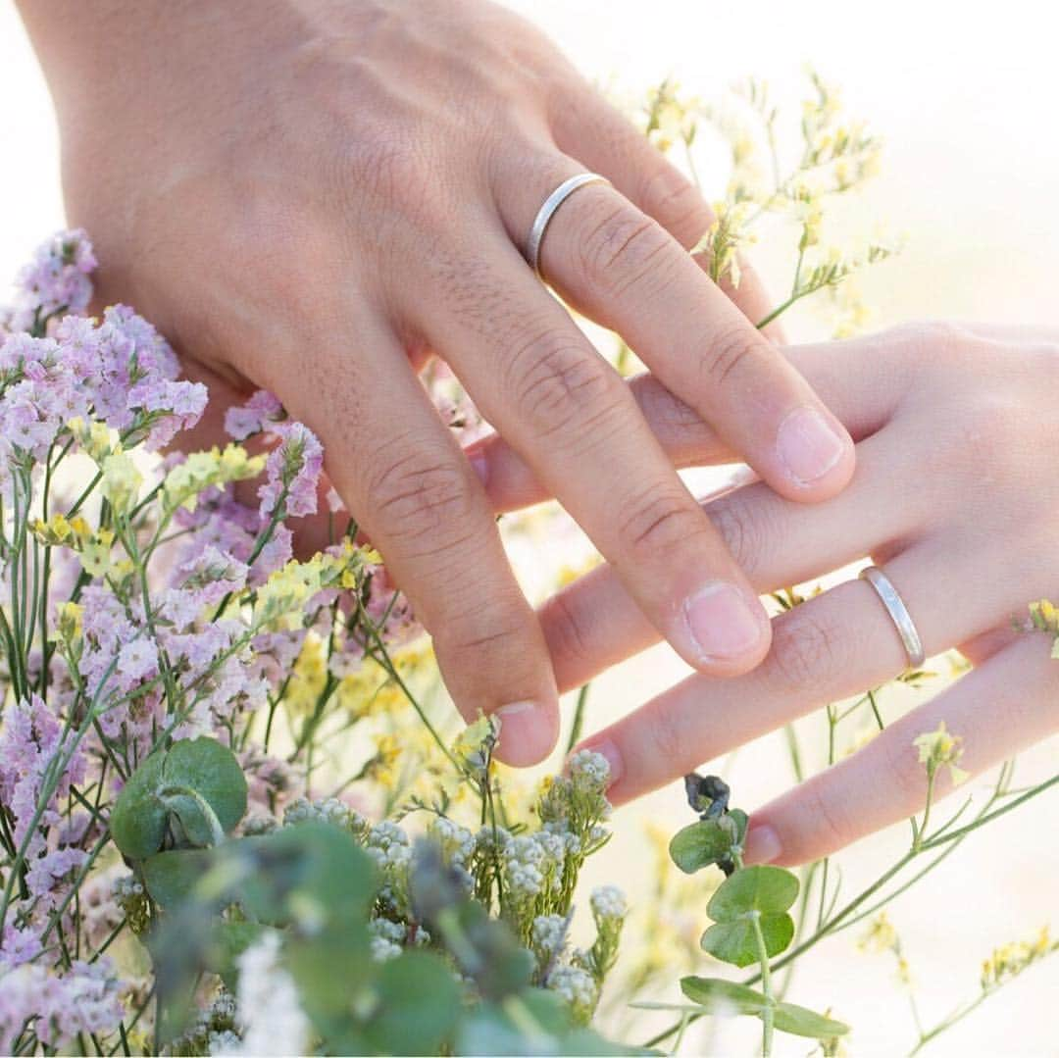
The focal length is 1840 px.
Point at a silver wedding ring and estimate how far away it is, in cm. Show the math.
Position in the image: (550, 213)
Endpoints: (527, 260), (581, 173)
Size in pixels = √((581 - 527)² + (260 - 173)²) = 102 px
Actual size ≈ 1.8 cm
Distance = focal length · actual size / size in pixels = 1840 · 1.8 / 102 = 32.5 cm
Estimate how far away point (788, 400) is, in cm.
30.4
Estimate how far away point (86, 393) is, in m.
0.270
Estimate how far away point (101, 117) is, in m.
0.351
